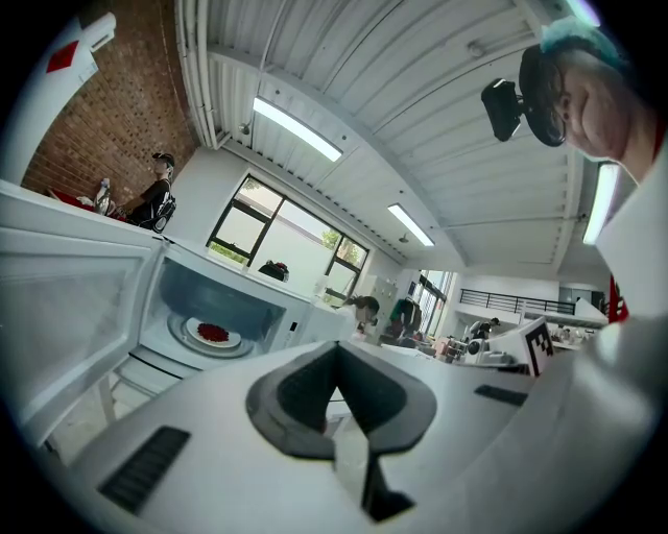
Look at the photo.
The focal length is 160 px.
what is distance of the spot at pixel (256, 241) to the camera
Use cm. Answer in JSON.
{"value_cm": 276.5}
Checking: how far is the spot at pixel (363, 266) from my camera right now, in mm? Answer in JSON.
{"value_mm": 3889}
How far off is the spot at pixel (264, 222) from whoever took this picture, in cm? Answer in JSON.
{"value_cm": 281.9}
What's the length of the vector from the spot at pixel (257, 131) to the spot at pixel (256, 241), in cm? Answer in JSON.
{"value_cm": 189.9}
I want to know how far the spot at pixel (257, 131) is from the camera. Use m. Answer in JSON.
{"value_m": 1.877}
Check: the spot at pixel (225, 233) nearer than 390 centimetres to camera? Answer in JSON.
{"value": true}
